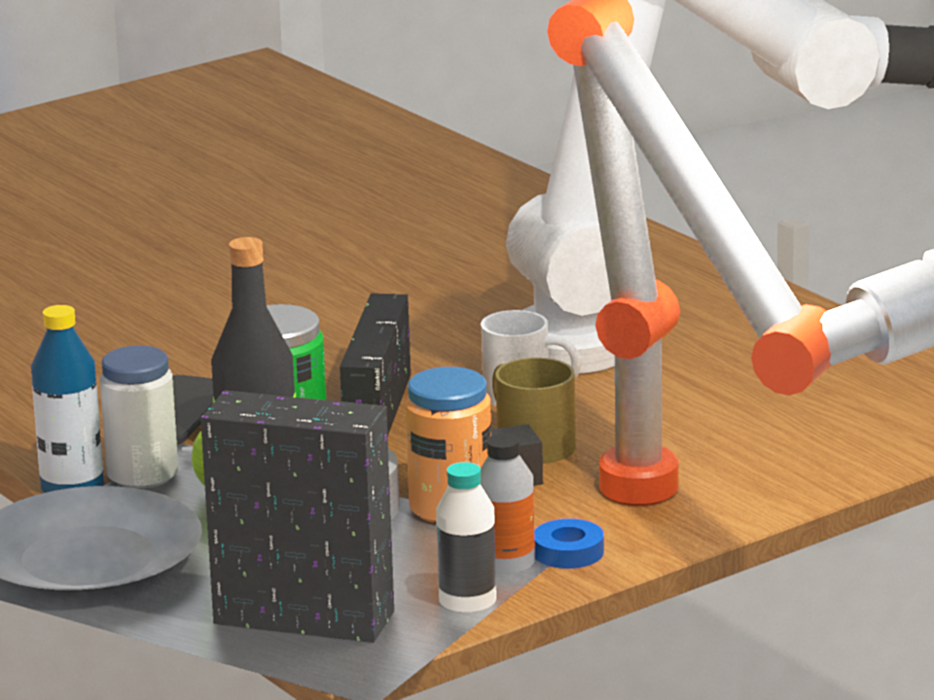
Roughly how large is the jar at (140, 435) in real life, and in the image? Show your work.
Actual span ≈ 13.7 cm
Opposite edges: (133, 346), (144, 487)
Span in the image = √((144 − 133)² + (487 − 346)²) = 141 px
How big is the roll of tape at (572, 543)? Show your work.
Actual span ≈ 6.4 cm
Opposite edges: (534, 543), (603, 543)
Span in the image = 603 − 534 = 69 px
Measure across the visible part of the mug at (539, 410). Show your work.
Actual span ≈ 7.7 cm
Opposite edges: (497, 411), (574, 410)
Span in the image = √((574 − 497)² + (411 − 410)²) = 77 px
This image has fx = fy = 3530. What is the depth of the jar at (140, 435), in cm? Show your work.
Depth = focal length × actual span / span in the image = 3530 × 13.7 / 141 = 343.0 cm
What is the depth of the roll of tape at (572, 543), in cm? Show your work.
Depth = focal length × actual span / span in the image = 3530 × 6.4 / 69 = 327.4 cm
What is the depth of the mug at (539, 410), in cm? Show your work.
Depth = focal length × actual span / span in the image = 3530 × 7.7 / 77 = 353.0 cm
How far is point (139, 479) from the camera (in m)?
3.435
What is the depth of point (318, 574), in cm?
312.9
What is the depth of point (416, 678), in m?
3.108
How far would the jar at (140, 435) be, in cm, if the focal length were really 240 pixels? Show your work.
Depth = focal length × actual span / span in the image = 240 × 13.7 / 141 = 23.3 cm
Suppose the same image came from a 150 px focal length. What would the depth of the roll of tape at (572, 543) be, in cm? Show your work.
Depth = focal length × actual span / span in the image = 150 × 6.4 / 69 = 13.9 cm
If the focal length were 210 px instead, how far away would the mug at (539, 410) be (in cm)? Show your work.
Depth = focal length × actual span / span in the image = 210 × 7.7 / 77 = 21.0 cm
